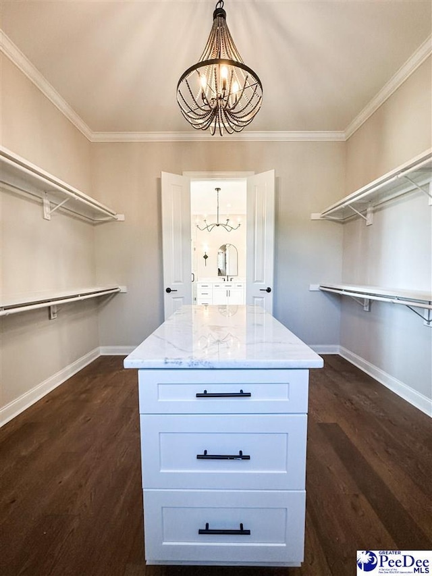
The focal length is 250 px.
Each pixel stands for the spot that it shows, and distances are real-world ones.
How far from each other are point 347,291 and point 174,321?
2.17m

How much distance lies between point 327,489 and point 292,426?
799 mm

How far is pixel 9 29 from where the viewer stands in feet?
5.99

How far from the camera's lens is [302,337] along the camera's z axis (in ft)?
11.2

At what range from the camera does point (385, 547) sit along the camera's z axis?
3.41 feet

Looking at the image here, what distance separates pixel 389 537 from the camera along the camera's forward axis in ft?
3.54

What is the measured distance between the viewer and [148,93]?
2.53 metres

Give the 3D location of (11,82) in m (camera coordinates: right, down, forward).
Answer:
(-1.60, -1.62, 1.99)

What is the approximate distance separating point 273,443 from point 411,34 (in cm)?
291

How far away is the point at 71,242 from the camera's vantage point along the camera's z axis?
2.82 meters

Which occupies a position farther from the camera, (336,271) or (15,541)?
(336,271)

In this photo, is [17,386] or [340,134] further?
[340,134]

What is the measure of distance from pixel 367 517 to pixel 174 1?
3138mm

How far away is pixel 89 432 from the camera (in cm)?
181

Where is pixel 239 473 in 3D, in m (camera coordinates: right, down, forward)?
(0.08, 0.65, 0.88)

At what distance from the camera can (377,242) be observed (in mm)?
2613

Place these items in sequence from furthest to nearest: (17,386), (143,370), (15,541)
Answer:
(17,386) → (15,541) → (143,370)

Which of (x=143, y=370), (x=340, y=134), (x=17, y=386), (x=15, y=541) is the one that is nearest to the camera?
(x=143, y=370)

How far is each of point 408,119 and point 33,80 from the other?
3275 mm

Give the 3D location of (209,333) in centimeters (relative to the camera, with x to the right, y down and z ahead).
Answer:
(-3, 21, 118)

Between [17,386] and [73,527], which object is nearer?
[73,527]

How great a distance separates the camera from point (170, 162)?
3.27 m

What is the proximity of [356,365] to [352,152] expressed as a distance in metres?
2.58
